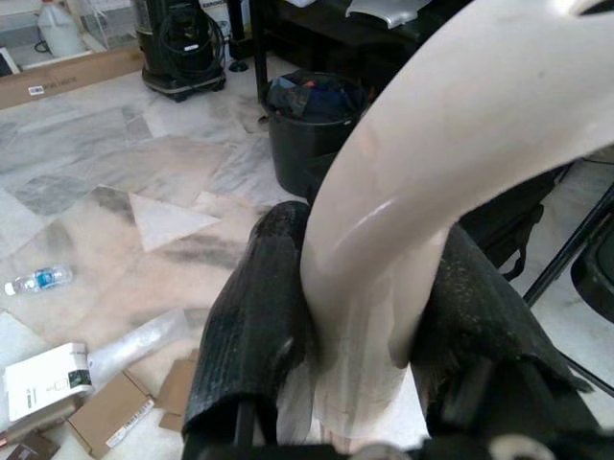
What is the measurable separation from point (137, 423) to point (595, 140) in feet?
2.77

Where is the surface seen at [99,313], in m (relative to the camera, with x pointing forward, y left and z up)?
(0.886, 0.474, -0.202)

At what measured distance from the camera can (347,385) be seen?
3.17 inches

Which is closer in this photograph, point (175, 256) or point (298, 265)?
point (298, 265)

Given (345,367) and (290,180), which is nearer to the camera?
(345,367)

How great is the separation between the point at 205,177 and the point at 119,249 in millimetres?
344

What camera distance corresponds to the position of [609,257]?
509mm

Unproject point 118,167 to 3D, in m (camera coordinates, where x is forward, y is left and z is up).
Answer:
(1.260, 0.611, 0.189)

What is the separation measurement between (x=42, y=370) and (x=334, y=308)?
3.003 ft

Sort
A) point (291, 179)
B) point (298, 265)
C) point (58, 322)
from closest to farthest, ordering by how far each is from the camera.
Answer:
point (298, 265), point (58, 322), point (291, 179)

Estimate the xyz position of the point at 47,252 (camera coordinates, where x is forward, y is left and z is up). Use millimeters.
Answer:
(1009, 674, -71)

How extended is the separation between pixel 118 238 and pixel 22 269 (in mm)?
230

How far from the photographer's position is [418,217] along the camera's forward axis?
8.0 cm

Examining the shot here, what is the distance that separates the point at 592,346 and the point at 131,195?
1234mm

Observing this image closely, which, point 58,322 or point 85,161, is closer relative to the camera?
point 58,322

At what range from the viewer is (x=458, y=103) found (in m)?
0.07

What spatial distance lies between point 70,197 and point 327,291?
130.3cm

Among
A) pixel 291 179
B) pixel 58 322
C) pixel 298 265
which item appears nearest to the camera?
pixel 298 265

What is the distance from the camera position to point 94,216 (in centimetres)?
110.2

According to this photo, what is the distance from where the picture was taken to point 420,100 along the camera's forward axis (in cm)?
7.3

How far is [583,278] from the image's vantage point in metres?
0.53

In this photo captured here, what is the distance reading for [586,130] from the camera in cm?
6.2

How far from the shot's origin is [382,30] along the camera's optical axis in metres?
0.89
